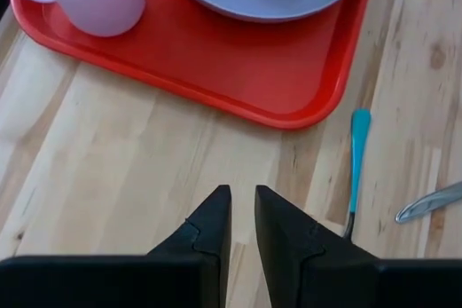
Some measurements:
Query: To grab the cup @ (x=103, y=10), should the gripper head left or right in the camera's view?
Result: left
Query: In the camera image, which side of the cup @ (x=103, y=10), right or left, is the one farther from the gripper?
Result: left
